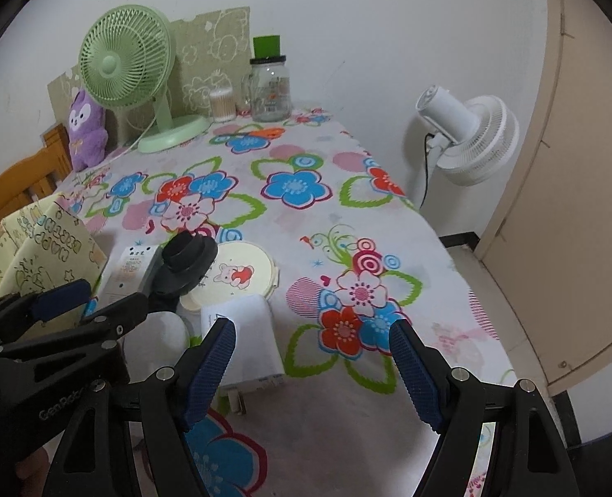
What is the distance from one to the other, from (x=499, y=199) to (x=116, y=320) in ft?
4.555

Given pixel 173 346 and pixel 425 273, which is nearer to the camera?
pixel 173 346

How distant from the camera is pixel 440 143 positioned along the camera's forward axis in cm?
54.9

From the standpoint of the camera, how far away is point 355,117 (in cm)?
63.2

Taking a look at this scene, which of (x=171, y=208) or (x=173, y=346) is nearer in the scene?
(x=173, y=346)

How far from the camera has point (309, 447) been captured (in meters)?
0.113

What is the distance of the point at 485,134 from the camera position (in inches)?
17.60

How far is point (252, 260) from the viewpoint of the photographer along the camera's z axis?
203mm

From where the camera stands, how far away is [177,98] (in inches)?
19.32

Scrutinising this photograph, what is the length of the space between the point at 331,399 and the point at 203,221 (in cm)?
21.0

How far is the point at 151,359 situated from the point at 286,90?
19.59 inches

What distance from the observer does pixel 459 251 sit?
47.08 inches

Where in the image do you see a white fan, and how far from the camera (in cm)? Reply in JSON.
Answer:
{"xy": [469, 139], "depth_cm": 49.2}

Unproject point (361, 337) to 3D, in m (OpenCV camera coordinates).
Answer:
(0.038, 0.061, 0.163)

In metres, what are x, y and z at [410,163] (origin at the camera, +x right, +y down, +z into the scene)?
(0.352, -0.290, 0.769)

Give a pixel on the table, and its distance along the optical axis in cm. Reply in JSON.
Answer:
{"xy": [320, 448], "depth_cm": 11.2}

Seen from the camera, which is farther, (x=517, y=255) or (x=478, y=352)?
(x=517, y=255)

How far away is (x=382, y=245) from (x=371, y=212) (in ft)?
0.160

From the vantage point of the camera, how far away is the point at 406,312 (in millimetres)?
175
